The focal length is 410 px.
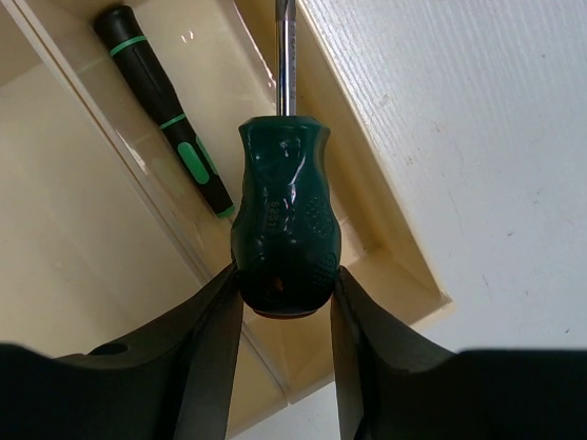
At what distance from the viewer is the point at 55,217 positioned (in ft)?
0.658

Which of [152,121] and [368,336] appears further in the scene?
[152,121]

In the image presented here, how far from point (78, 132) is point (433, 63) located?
6.93 inches

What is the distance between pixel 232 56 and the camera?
0.635 ft

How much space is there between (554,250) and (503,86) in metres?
0.104

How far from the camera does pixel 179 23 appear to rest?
18.8 centimetres

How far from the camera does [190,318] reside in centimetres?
9.3

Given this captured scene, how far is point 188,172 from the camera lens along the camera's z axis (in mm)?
194

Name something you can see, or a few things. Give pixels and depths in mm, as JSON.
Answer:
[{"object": "slim black-and-green screwdriver", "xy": [161, 116], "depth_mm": 184}]

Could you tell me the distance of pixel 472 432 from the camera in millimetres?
33

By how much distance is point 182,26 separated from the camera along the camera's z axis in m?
0.188

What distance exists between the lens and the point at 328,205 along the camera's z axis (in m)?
0.126

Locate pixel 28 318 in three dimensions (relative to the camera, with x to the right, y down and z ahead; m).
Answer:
(-0.134, 0.050, 0.210)

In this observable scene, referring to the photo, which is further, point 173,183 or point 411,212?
point 411,212

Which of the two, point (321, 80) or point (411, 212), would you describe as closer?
point (321, 80)

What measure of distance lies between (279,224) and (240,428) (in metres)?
0.087

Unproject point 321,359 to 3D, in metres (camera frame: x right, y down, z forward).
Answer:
(0.011, 0.056, 0.163)
